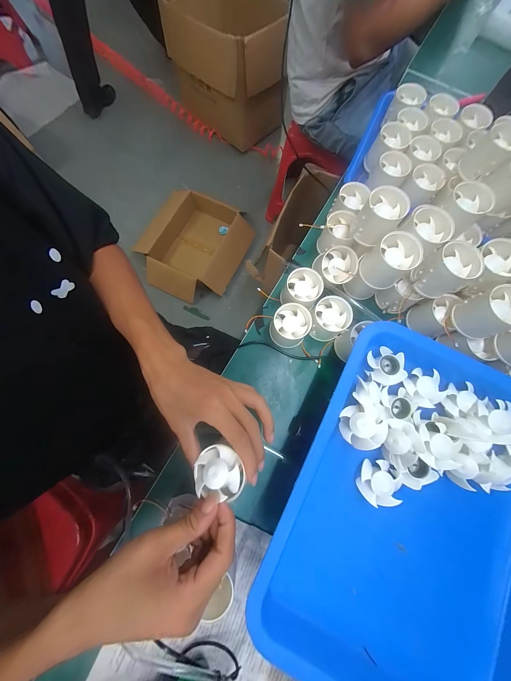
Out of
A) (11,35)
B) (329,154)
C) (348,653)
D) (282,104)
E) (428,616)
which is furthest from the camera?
(11,35)

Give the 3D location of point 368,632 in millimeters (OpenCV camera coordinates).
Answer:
(112, 289, 224)

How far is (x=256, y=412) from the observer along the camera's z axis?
0.249 metres

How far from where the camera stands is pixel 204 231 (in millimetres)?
1191

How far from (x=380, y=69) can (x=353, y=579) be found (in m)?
1.170

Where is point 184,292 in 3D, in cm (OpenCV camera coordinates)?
(-34.2, -23.0, 108.9)

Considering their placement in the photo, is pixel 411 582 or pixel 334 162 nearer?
pixel 411 582

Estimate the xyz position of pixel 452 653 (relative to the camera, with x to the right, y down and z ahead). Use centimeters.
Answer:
(18.8, 29.7, 21.5)

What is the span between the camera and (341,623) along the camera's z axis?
8.79 inches

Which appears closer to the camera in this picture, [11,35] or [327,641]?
[327,641]

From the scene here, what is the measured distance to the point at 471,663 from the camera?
20.9 cm

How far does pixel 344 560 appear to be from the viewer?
0.860 feet

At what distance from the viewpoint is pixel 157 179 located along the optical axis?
55.98 inches

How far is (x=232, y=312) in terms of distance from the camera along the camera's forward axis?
3.707 feet

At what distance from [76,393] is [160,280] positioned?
2.589 ft

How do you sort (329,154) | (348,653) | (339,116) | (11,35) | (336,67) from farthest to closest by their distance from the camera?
(11,35)
(329,154)
(339,116)
(336,67)
(348,653)

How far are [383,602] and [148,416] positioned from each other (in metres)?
0.403

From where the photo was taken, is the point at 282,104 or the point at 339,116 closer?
the point at 339,116

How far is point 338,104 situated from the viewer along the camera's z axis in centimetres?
67.6

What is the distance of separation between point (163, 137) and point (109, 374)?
163.1 cm

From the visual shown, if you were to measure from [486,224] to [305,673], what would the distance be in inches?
23.36

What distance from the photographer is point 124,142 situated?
1.355 m

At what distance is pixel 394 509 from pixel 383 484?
10.3 centimetres
